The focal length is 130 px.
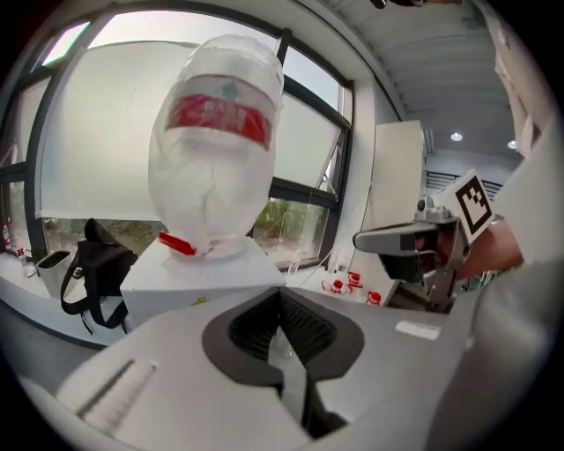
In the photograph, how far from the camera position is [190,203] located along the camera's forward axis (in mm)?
166

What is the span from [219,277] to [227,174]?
0.566 feet

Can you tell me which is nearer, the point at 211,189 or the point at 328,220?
the point at 211,189

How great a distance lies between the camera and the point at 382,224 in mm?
954

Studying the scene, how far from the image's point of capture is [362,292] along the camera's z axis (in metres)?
0.875

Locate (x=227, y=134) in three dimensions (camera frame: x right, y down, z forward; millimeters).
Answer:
(-78, -132, 167)

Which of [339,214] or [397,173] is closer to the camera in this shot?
[397,173]

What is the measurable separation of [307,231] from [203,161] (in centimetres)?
124.2

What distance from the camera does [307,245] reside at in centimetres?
137.8

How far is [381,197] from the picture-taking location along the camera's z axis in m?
0.965

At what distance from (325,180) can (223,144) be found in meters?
1.405

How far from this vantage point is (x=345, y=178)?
1.248 m

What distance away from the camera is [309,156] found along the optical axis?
1.112 m

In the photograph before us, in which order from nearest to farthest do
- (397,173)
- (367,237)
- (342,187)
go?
(367,237)
(397,173)
(342,187)

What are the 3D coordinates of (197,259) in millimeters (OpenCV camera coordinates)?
(-161, 69, 230)

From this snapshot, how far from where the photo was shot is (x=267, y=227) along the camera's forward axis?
105.6 centimetres

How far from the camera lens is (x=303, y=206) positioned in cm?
120.8

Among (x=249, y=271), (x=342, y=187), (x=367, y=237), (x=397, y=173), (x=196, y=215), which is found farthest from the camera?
(x=342, y=187)

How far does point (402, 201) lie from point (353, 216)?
45.0 cm

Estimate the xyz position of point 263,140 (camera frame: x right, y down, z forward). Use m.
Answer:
(-0.032, -0.152, 0.219)

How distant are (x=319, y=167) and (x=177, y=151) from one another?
49.78 inches

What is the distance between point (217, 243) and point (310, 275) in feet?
3.559
